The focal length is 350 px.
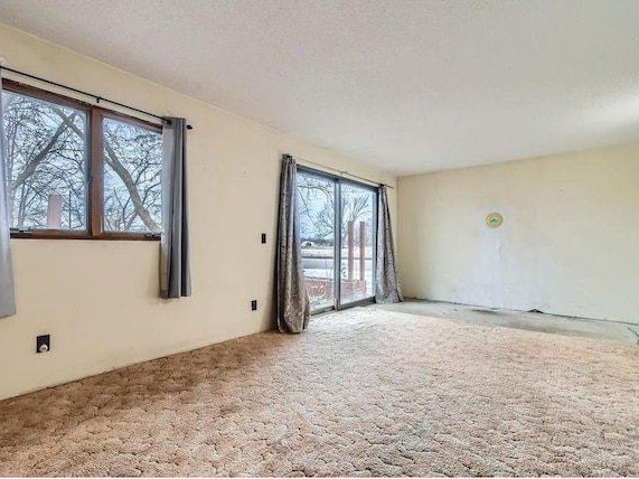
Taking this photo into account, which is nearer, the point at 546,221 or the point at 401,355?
the point at 401,355

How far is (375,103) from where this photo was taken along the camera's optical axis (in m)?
3.26

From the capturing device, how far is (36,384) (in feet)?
7.43

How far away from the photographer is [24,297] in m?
2.21

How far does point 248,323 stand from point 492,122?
3389 mm

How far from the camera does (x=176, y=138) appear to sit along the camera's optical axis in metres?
3.00

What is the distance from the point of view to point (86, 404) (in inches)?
82.1

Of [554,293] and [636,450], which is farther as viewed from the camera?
[554,293]

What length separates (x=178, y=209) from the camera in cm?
294

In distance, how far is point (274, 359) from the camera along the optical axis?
2.95 m

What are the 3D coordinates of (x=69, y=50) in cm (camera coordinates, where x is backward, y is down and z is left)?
(-242, -132, 174)

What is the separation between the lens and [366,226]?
588 centimetres

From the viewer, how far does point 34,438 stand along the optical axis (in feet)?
5.65

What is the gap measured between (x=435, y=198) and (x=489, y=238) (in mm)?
1121

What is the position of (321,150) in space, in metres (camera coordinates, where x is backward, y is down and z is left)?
(-4.77, -1.22, -0.03)

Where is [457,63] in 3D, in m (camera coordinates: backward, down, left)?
(-2.53, -1.27, -0.99)

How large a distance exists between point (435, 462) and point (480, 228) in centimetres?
474

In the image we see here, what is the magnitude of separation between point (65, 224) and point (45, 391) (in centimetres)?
111

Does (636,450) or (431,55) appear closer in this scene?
(636,450)

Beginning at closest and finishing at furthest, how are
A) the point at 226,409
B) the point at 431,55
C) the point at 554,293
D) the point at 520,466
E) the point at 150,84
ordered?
1. the point at 520,466
2. the point at 226,409
3. the point at 431,55
4. the point at 150,84
5. the point at 554,293

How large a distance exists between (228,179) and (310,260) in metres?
1.63

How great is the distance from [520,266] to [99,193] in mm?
5462

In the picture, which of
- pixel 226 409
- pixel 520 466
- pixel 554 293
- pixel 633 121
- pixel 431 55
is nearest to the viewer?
pixel 520 466
